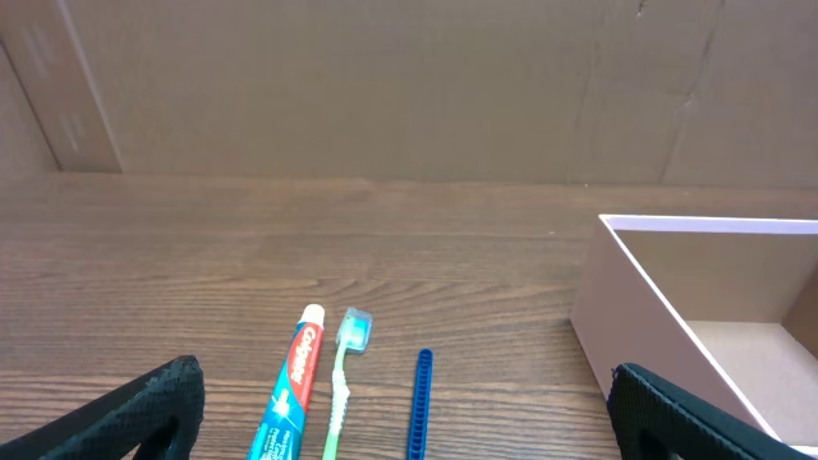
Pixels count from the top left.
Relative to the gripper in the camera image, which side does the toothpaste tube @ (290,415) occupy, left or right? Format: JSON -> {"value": "left"}
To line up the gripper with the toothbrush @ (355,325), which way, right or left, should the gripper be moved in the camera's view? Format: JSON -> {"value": "left"}
